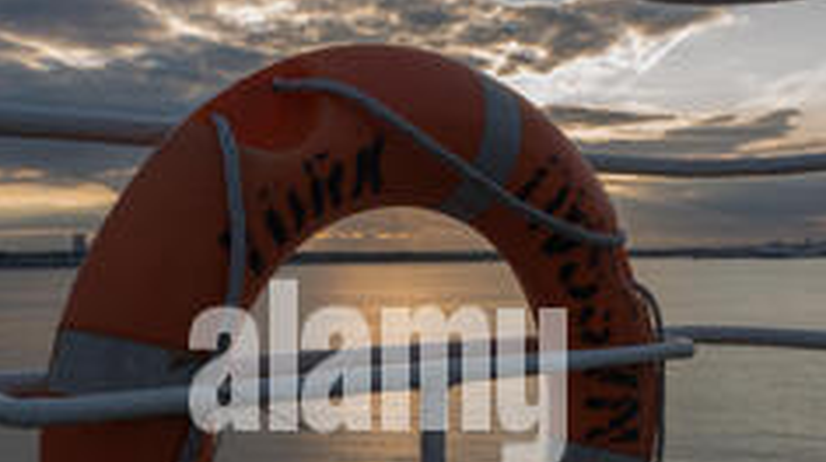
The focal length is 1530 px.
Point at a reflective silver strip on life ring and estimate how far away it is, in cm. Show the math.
Location: (491, 152)
Endpoints: (467, 222), (512, 92)
Size in the image = sqrt((512 - 467)^2 + (222 - 92)^2) = 138 px
Actual size: about 14.3 cm
Distance from the camera = focal length * actual size / size in the image = 1530 * 14.3 / 138 = 158.5 cm
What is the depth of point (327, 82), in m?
1.46
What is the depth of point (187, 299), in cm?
137.4
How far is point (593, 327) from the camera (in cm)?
169.0
